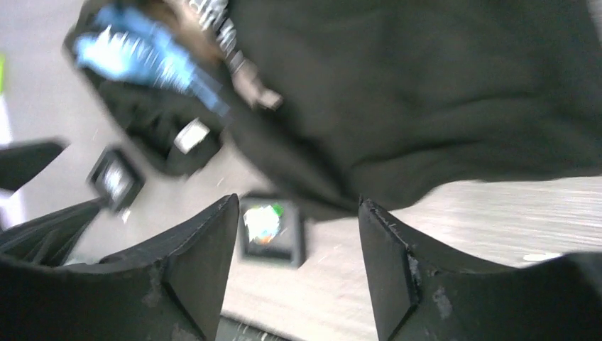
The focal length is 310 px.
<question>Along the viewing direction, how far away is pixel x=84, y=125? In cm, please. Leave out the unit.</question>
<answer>45.7</answer>
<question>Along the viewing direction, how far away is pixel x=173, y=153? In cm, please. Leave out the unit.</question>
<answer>31.5</answer>
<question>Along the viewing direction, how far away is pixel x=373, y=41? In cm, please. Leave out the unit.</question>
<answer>22.3</answer>
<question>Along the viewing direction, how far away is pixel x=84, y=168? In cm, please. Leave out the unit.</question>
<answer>47.8</answer>
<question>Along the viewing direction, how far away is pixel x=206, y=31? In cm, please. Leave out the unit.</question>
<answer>29.0</answer>
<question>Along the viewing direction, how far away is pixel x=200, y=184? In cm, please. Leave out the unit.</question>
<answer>37.0</answer>
